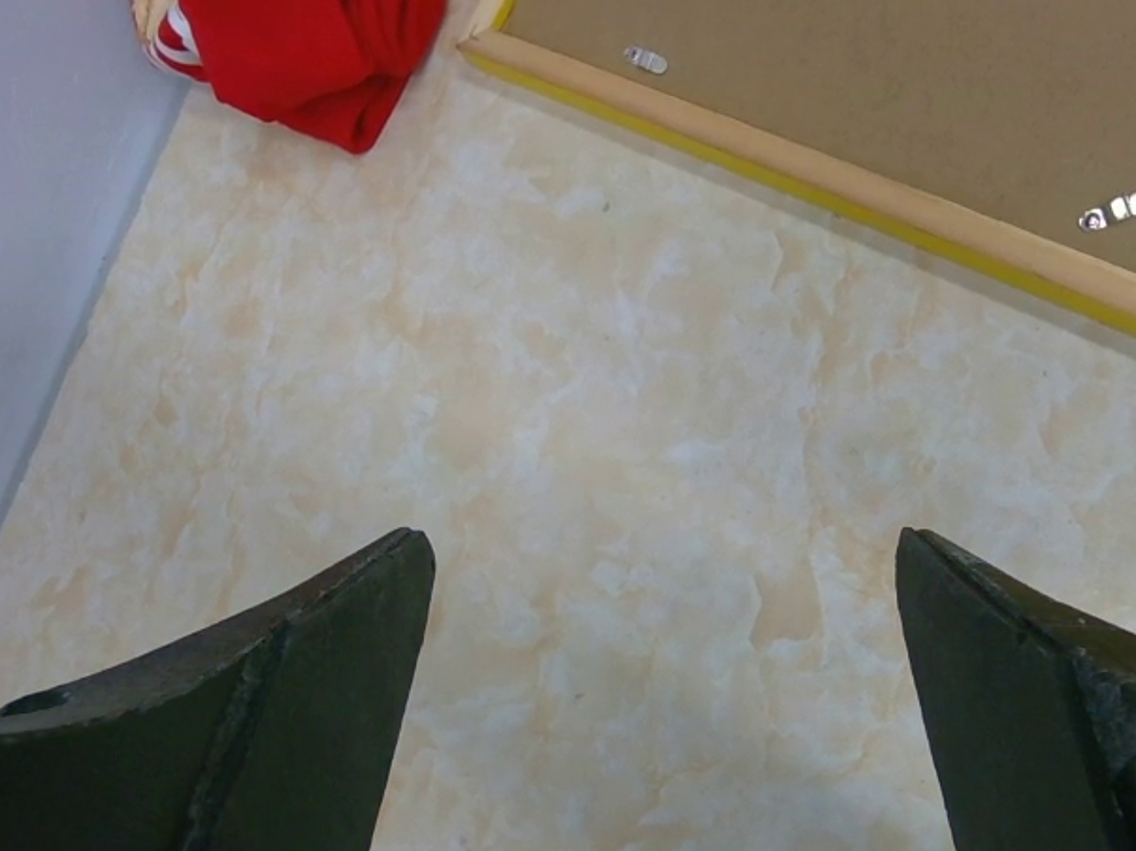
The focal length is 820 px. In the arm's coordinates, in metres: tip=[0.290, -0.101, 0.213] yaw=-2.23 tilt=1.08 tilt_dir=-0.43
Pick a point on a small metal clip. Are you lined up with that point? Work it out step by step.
Small metal clip: pixel (639, 57)
Going straight down, the gripper lands at: (848, 572)
Error right in the picture: about -0.086 m
Error up in the picture: about 0.242 m
Picture right, in the arm's axes = (cos(yaw), sin(yaw)) = (cos(-2.23), sin(-2.23)) = (-0.612, -0.790)
Picture up, in the arm's axes = (-sin(yaw), cos(yaw)) = (0.790, -0.612)
Move = error right * picture right + error up * picture up = -0.086 * (-0.612, -0.790) + 0.242 * (0.790, -0.612) = (0.244, -0.080) m
Target = tip + move = (0.290, -0.101) + (0.244, -0.080) = (0.534, -0.181) m
Distance to move = sqrt(0.244^2 + (-0.080)^2) = 0.257 m
Lined up (within 0.02 m)? 0.257 >= 0.02, so no
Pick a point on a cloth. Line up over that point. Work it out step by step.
Cloth: pixel (306, 61)
Going straight down, the gripper lands at: (848, 572)
Error right in the picture: about -0.238 m
Error up in the picture: about 0.244 m
Picture right, in the arm's axes = (cos(yaw), sin(yaw)) = (cos(-2.23), sin(-2.23)) = (-0.612, -0.790)
Picture up, in the arm's axes = (-sin(yaw), cos(yaw)) = (0.790, -0.612)
Move = error right * picture right + error up * picture up = -0.238 * (-0.612, -0.790) + 0.244 * (0.790, -0.612) = (0.338, 0.039) m
Target = tip + move = (0.290, -0.101) + (0.338, 0.039) = (0.628, -0.062) m
Distance to move = sqrt(0.338^2 + 0.039^2) = 0.340 m
Lined up already (within 0.02 m)? 0.340 >= 0.02, so no
